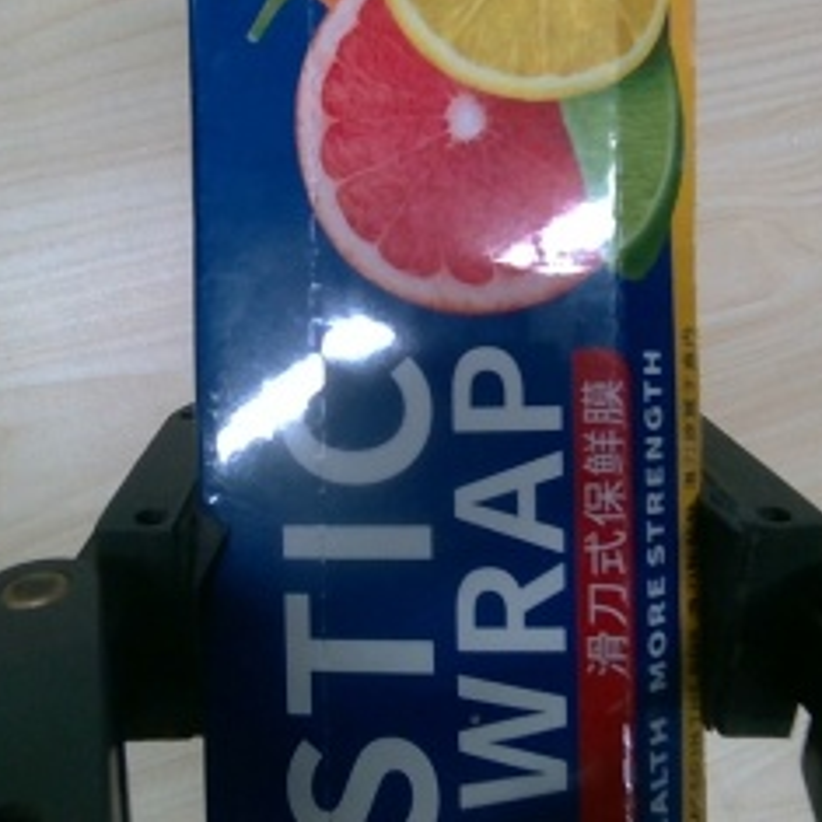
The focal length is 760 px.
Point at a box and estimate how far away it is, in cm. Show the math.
Location: (445, 327)
Edges: (200, 404), (693, 397)
Apparent span = √((693 - 200)² + (404 - 397)²) = 493 px
Real span ≈ 4.3 cm
Distance from the camera = focal length × real span / apparent span = 760 × 4.3 / 493 = 6.6 cm
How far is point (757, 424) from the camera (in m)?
0.251
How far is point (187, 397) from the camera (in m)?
0.224
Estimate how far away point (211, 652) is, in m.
0.066
